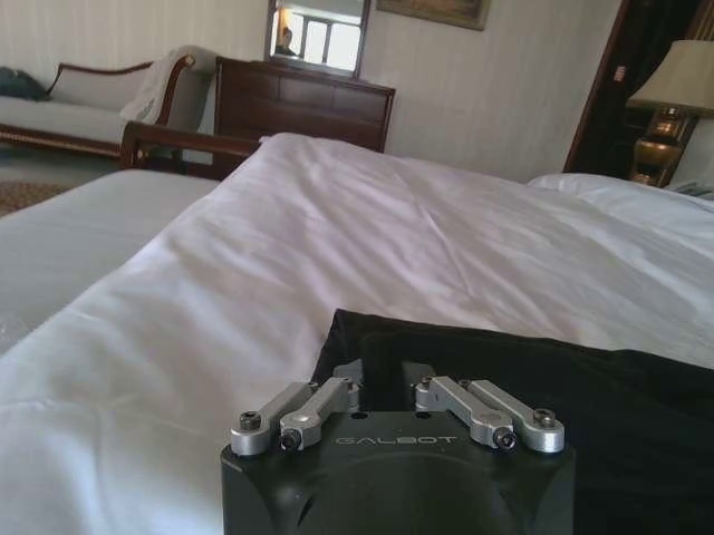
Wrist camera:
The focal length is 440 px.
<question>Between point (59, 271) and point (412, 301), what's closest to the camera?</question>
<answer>point (412, 301)</answer>
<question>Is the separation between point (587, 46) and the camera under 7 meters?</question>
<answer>Yes.</answer>
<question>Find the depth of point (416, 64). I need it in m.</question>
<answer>3.29</answer>
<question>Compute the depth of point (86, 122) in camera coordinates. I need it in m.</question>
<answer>2.68</answer>
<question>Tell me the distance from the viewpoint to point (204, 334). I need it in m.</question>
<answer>0.32</answer>
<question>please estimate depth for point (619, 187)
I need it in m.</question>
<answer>1.36</answer>
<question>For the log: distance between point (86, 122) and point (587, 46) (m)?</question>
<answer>3.56</answer>
